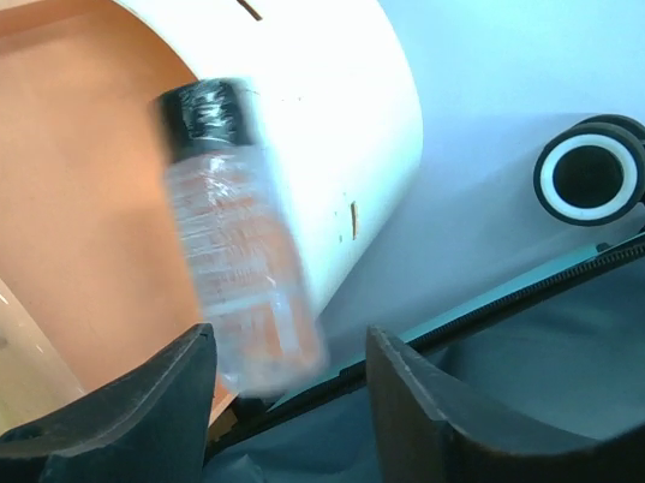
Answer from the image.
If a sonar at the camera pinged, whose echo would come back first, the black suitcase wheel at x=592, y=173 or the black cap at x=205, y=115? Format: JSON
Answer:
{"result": "the black cap"}
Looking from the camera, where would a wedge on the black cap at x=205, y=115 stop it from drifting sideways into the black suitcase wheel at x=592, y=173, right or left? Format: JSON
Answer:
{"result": "right"}
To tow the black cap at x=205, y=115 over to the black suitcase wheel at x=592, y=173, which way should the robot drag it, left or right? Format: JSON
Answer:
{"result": "right"}
